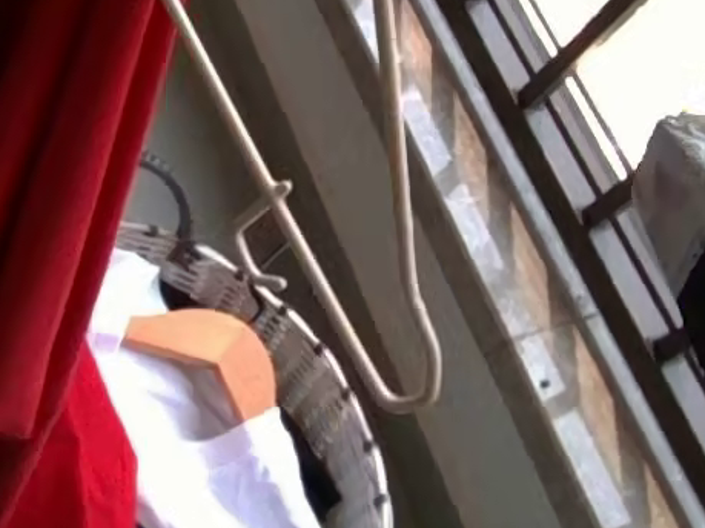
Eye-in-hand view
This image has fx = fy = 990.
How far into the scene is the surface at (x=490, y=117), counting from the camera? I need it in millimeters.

976 mm

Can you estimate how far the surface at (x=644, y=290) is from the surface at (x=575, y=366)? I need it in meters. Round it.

0.09 m

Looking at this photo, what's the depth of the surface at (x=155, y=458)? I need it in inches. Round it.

25 in

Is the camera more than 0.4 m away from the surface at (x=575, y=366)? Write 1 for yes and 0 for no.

1

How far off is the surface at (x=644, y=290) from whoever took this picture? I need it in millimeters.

894 mm

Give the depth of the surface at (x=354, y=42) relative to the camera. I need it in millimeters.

1015 mm

